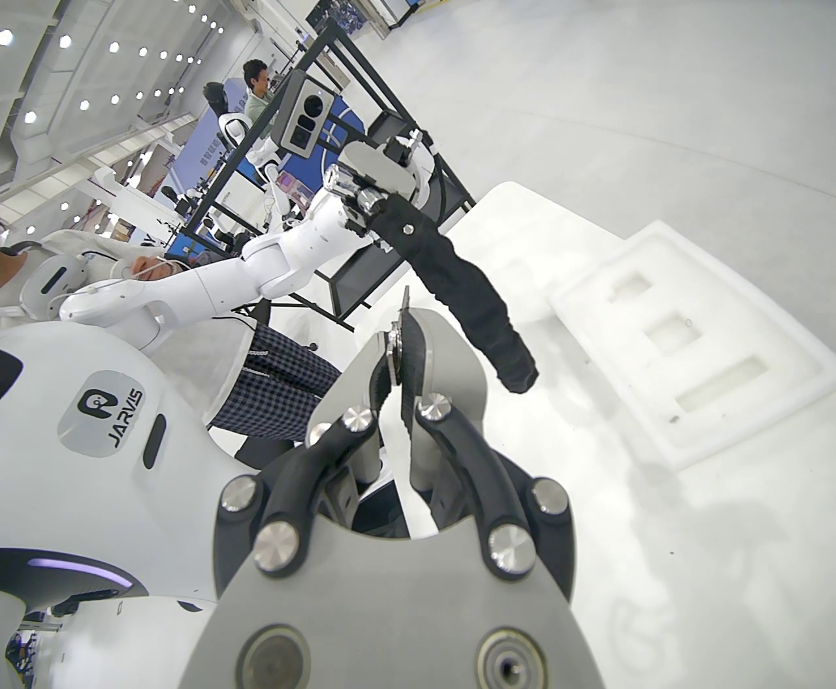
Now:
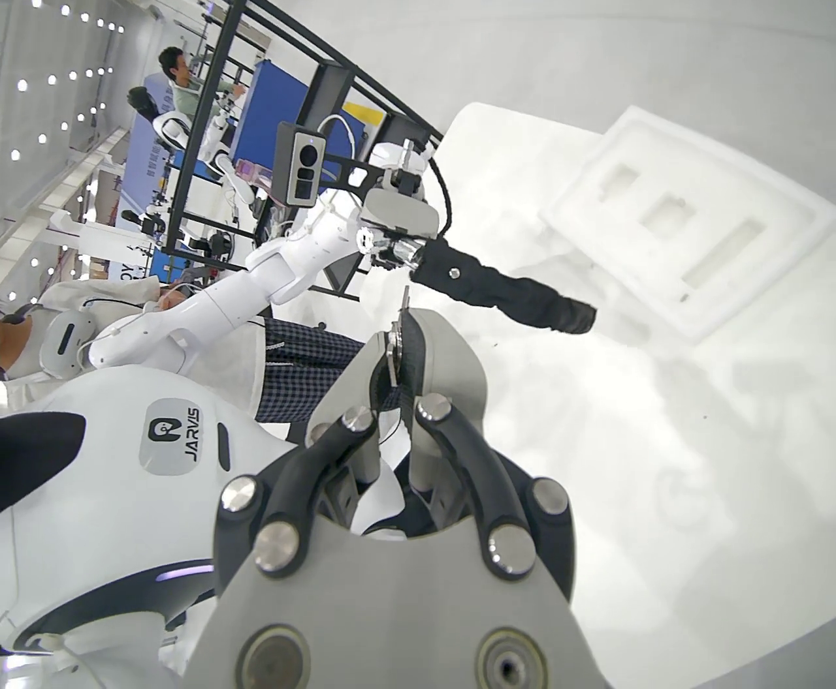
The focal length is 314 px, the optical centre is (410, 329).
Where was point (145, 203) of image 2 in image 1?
[188, 186]
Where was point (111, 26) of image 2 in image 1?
[213, 24]
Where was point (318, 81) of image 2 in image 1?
[378, 125]
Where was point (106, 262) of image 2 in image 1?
[131, 227]
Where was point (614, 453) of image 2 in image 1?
hidden
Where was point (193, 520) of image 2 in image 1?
[89, 512]
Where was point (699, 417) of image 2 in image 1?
[667, 551]
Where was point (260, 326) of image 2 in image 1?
[249, 328]
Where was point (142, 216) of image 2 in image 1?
[180, 196]
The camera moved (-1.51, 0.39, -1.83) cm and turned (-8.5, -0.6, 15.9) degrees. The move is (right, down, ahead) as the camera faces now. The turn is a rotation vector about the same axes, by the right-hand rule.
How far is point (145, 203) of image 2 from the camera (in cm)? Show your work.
In image 1: (188, 186)
Lens distortion: too large to triangulate
Depth by eye ~ 437.6 cm
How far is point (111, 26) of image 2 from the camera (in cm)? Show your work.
In image 1: (213, 24)
Lens distortion: too large to triangulate
Depth by eye ~ 450.2 cm
